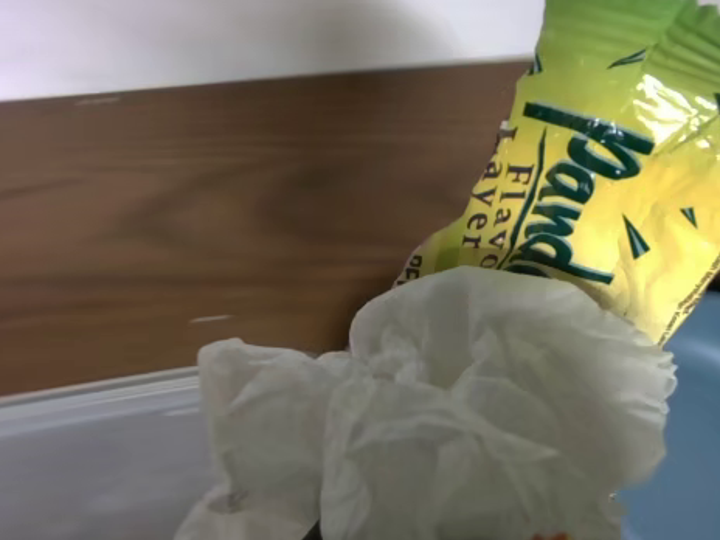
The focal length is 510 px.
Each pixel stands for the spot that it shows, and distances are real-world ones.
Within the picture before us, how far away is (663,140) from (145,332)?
31.9cm

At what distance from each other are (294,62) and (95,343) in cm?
23.0

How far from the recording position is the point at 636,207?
0.09m

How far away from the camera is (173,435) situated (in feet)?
1.02

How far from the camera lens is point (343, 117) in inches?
14.67

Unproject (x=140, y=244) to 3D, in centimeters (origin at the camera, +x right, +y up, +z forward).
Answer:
(-14.4, 1.7, 34.6)

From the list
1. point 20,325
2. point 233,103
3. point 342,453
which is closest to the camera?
point 342,453

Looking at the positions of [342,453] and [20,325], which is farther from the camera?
[20,325]

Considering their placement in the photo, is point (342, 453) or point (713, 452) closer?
point (342, 453)

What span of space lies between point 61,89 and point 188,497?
287 mm

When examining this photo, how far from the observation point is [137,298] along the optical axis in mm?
337

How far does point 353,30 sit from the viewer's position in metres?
0.34

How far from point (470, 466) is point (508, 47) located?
37.5cm

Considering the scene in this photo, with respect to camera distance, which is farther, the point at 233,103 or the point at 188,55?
the point at 233,103

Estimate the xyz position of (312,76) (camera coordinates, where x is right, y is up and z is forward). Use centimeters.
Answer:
(-3.4, 14.4, 38.0)

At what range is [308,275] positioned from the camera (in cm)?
34.2

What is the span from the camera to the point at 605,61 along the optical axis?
0.08m

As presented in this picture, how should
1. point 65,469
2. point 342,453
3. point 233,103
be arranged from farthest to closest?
point 233,103
point 65,469
point 342,453

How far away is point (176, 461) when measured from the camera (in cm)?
30.7

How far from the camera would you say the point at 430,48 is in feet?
1.19

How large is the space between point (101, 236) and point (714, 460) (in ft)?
1.40

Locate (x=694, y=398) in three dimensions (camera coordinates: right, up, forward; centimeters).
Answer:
(22.2, -8.5, 31.5)

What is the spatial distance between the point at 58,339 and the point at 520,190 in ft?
1.07
